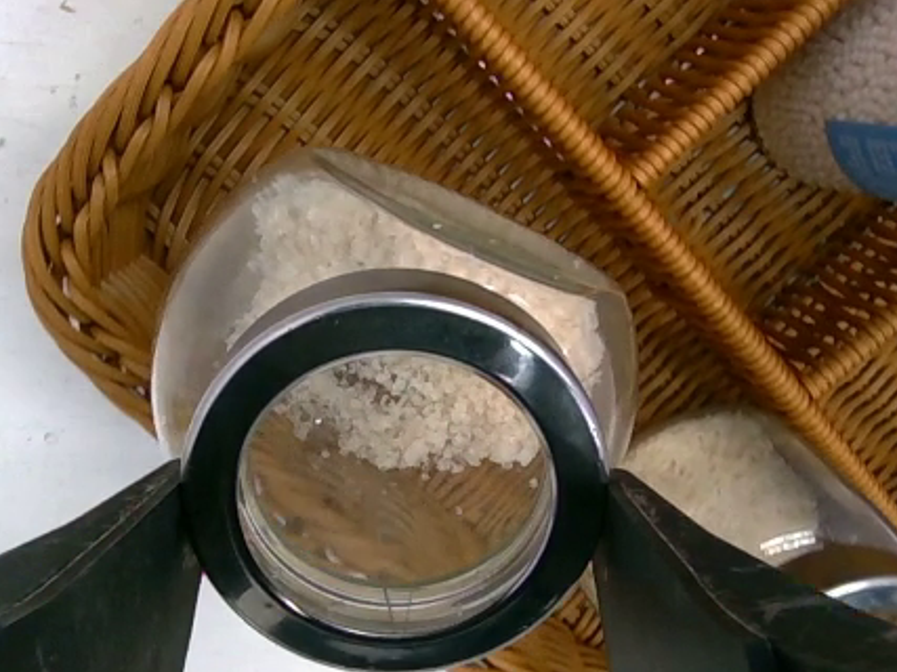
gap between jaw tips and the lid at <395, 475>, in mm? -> 4
